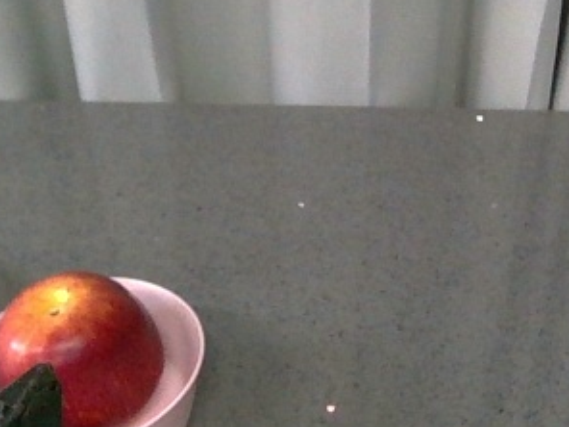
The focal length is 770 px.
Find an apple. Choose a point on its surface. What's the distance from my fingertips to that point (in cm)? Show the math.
Where the fingertips would meet: at (374, 387), depth ≈ 10.0 cm
Apple: at (75, 322), depth ≈ 34.3 cm
Ahead = object depth - fingertip depth = 34.3 - 10.0 = 24.3 cm
Right of the fingertips ≈ -11.5 cm
Down from the fingertips ≈ 2.5 cm
Straight-line distance = sqrt(ahead^2 + right^2 + down^2) = sqrt(24.3^2 + (-11.5)^2 + 2.5^2) = 27.0 cm
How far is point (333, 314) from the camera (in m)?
0.476
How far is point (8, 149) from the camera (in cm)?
66.2
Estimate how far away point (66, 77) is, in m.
0.765
